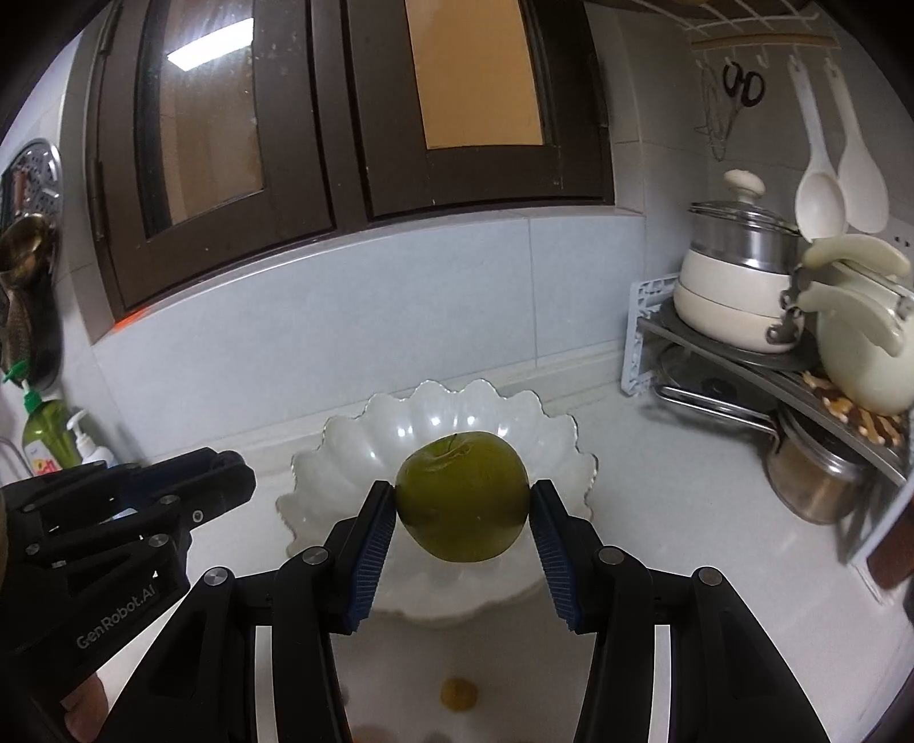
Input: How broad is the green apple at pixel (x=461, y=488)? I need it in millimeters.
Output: Approximately 43 mm.
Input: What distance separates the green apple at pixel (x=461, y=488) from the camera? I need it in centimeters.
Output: 10.0 cm from the camera.
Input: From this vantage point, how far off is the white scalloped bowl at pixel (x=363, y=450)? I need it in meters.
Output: Somewhere near 0.384 m.
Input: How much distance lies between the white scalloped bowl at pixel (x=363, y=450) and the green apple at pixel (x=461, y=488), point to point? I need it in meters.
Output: They're about 0.307 m apart.
